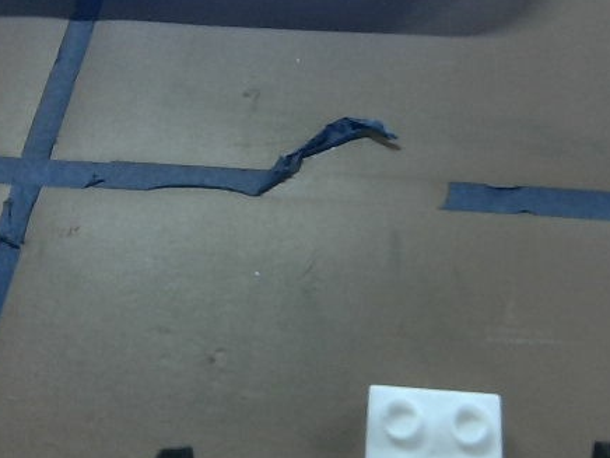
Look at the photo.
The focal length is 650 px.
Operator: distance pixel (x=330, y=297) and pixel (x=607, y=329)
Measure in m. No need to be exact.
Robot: Straight-line distance, pixel (x=330, y=297) to pixel (x=607, y=329): 0.08 m.
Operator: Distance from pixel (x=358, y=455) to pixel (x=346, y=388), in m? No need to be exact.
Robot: Taking depth into account, pixel (x=346, y=388) and pixel (x=358, y=455) are 0.02 m apart.
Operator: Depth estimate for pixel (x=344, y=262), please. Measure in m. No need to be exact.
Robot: The z-distance from the camera to pixel (x=344, y=262) is 0.19 m.
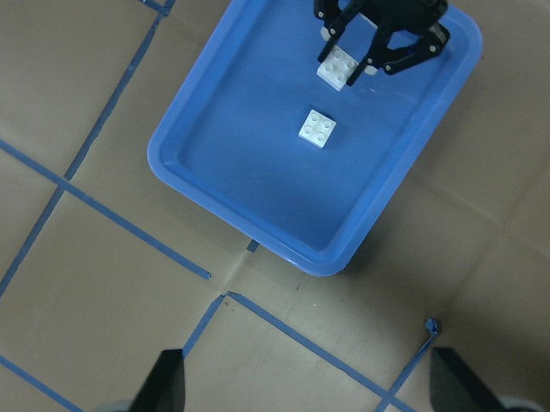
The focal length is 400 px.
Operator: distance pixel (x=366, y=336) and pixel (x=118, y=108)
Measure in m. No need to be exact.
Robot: Straight-line distance, pixel (x=366, y=336) to pixel (x=118, y=108): 0.41 m.
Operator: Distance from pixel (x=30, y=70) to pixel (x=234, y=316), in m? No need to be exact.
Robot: Taking depth into account, pixel (x=234, y=316) and pixel (x=30, y=70) are 0.40 m apart.
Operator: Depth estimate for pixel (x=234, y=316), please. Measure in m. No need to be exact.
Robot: The z-distance from the camera to pixel (x=234, y=316) is 0.50 m.
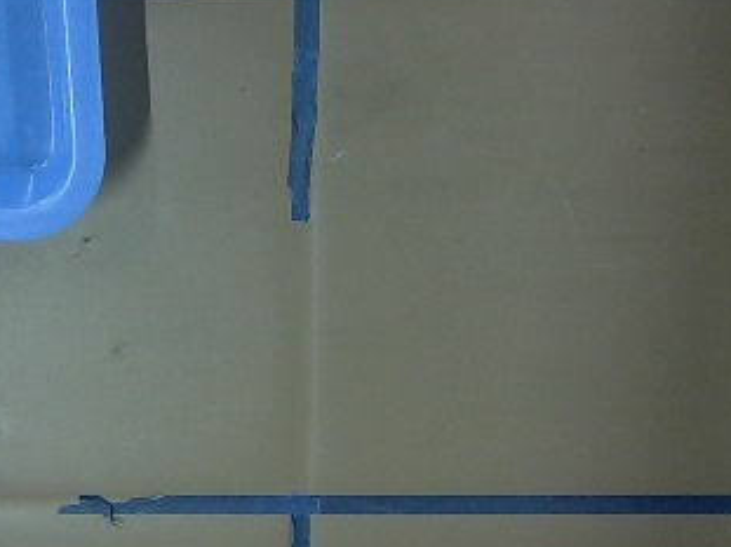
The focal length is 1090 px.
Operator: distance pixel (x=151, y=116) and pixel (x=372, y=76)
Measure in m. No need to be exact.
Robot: Straight-line distance, pixel (x=151, y=116) to pixel (x=372, y=76): 0.09 m.
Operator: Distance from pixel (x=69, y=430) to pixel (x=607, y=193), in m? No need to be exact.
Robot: Taking depth into account, pixel (x=607, y=193) and pixel (x=69, y=430) are 0.26 m apart.
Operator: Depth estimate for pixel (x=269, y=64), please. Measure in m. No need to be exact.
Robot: The z-distance from the camera to pixel (x=269, y=64) is 0.44 m.
